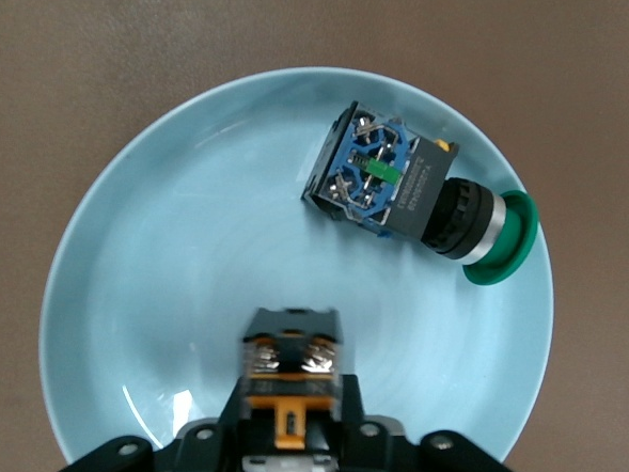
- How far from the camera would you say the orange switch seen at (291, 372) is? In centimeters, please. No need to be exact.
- Close to 12 cm.
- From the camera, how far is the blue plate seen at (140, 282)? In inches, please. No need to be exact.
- It's 6 in away.
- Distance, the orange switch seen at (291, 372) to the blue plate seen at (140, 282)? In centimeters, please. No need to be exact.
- Best guess: 6 cm.
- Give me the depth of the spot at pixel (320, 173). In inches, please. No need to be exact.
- 5 in or so.
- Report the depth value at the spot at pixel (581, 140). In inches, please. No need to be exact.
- It's roughly 7 in from the lens.
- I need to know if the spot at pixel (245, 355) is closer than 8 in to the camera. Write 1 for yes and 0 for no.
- 1
